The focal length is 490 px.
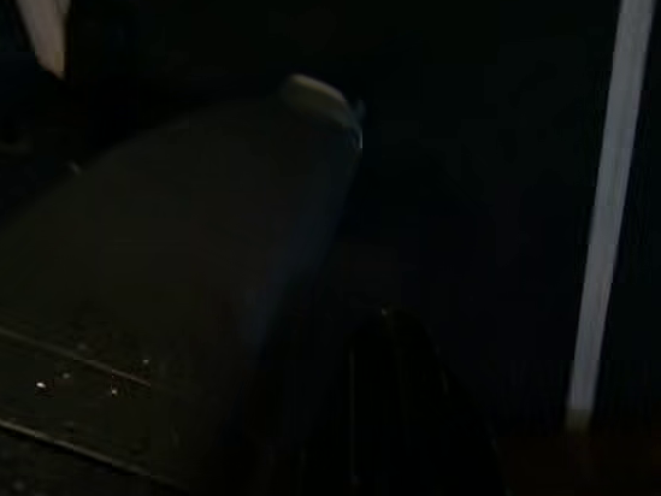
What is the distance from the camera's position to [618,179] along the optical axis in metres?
0.630

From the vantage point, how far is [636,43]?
1.842 ft

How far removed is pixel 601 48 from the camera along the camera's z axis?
1.851 feet

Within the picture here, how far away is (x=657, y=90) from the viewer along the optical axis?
1.923 feet

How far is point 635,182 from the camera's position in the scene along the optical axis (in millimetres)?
631
